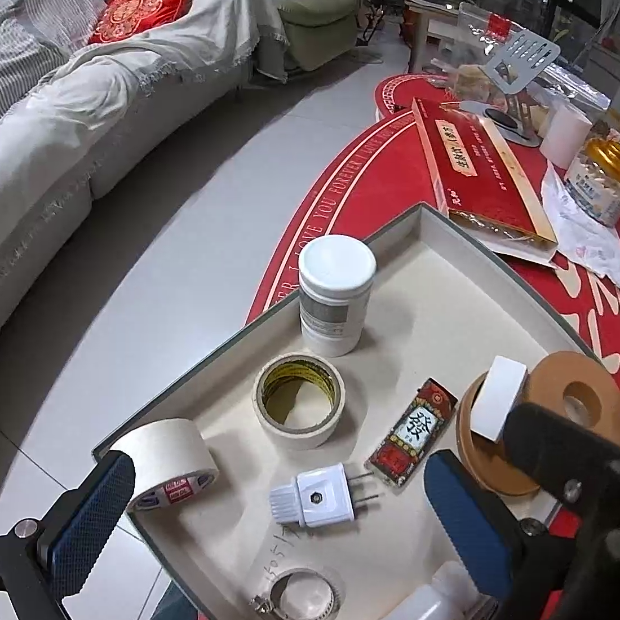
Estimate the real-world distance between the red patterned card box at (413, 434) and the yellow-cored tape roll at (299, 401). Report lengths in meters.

Somewhere around 0.069 m.

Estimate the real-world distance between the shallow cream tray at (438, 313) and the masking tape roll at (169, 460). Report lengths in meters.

Somewhere around 0.196 m.

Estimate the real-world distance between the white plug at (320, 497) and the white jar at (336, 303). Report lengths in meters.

Somewhere around 0.096 m.

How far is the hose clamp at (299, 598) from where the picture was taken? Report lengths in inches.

Roughly 6.0 in.

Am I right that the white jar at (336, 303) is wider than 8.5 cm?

No.

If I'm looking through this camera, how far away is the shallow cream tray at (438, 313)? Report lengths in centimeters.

22.6 cm from the camera.

